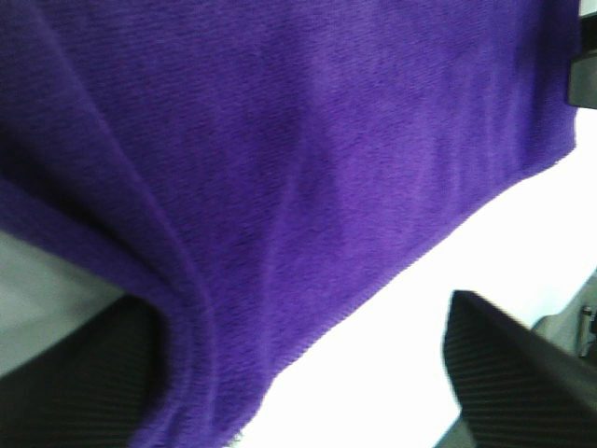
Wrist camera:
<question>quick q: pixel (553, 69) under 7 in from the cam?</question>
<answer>nope</answer>
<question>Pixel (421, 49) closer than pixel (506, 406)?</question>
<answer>nope</answer>
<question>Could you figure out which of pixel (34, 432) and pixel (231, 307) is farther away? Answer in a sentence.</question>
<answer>The more distant is pixel (231, 307).</answer>
